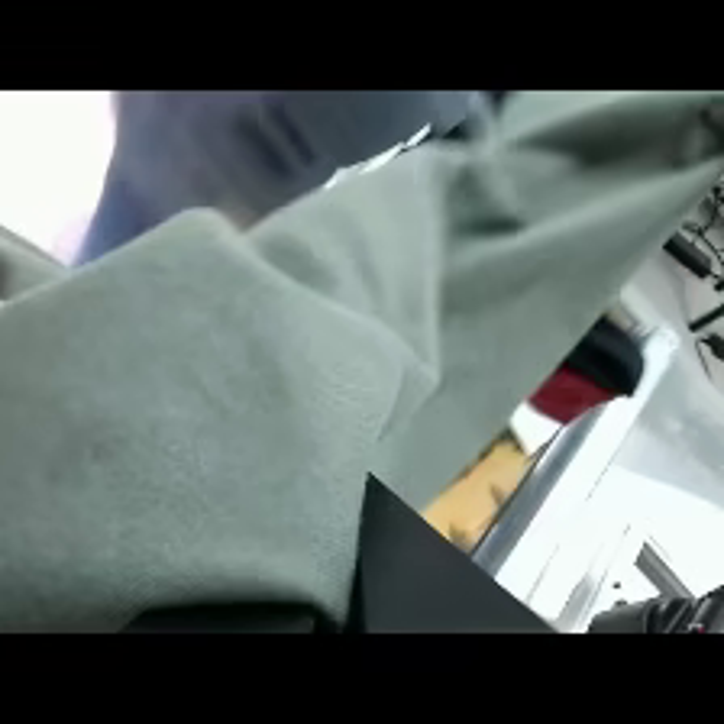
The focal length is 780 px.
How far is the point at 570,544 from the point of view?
0.81 metres

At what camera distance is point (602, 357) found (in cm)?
78.8

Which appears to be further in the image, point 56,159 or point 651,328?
point 651,328

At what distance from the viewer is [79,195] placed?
25.91 inches

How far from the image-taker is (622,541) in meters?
0.84

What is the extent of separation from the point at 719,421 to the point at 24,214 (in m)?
0.92

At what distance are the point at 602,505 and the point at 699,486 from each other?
19.7 cm

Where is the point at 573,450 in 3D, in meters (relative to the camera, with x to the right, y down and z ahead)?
(0.269, 0.087, 0.884)

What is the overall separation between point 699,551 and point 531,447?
11.30 inches

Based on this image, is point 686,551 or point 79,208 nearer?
point 79,208

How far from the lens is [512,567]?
0.76 meters

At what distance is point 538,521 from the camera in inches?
31.57

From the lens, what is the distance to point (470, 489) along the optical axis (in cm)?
79.0

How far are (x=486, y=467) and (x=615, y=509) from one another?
0.18m

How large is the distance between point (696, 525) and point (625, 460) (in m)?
0.12

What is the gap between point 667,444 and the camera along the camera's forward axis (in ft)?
3.24

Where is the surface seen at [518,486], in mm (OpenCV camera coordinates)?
(193, 119, 827)

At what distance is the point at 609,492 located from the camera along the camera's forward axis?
88.3 centimetres

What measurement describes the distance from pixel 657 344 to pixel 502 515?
41.5cm

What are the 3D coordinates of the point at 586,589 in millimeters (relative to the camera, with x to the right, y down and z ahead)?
(255, 221, 794)
